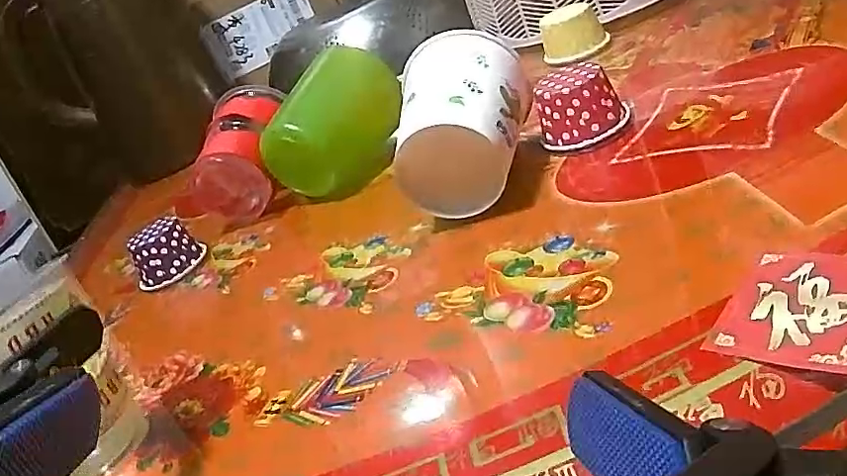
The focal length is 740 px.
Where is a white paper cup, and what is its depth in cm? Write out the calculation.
Pixel: (459, 125)
Edge pixels: (400, 118), (521, 131)
Size in the image = √((521 − 400)² + (131 − 118)²) = 122 px
Real size ≈ 5.7 cm
Depth = focal length × real size / size in the image = 740 × 5.7 / 122 = 34.6 cm
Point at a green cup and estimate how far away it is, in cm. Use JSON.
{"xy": [330, 125], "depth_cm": 44.2}
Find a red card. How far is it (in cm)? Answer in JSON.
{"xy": [805, 313], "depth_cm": 18.5}
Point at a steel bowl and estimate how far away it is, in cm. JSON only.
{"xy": [365, 26], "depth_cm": 66.6}
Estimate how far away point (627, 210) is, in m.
0.285
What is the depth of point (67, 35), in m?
0.724
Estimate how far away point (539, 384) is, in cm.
22.3
